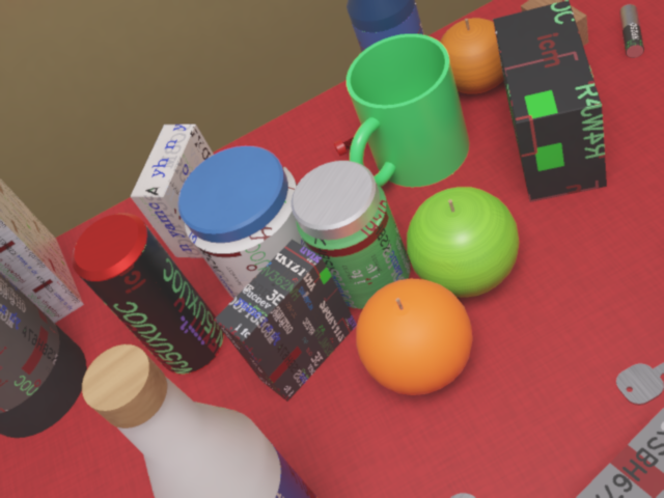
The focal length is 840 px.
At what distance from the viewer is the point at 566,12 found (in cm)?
60.4

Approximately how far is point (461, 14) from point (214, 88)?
13.84 inches

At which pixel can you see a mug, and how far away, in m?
(416, 126), 0.611 m

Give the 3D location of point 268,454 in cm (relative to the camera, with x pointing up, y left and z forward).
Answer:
(-10.1, 3.1, 41.3)

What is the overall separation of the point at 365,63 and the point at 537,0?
17.4 centimetres

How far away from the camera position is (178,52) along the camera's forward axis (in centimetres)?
100.5

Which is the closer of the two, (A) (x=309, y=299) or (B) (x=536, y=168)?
(A) (x=309, y=299)

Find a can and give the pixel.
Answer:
(147, 293)

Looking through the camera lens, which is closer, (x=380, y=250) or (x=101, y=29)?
(x=380, y=250)

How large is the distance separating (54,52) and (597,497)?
75.8 cm

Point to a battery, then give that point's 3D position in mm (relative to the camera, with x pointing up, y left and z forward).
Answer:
(631, 31), at (175, -241, 674)

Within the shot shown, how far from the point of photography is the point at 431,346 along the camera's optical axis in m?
0.507

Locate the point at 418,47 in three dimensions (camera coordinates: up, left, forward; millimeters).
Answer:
(154, -66, 641)

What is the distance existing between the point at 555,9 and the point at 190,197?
0.297 meters

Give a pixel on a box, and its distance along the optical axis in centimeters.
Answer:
(287,320), 54.1 centimeters

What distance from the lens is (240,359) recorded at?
61.6 centimetres

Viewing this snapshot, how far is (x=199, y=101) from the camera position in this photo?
106.4 cm

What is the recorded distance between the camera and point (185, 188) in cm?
59.7

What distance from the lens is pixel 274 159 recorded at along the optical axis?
1.926 ft

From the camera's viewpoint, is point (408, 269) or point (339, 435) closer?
point (339, 435)

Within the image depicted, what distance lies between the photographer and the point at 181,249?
68.2 cm
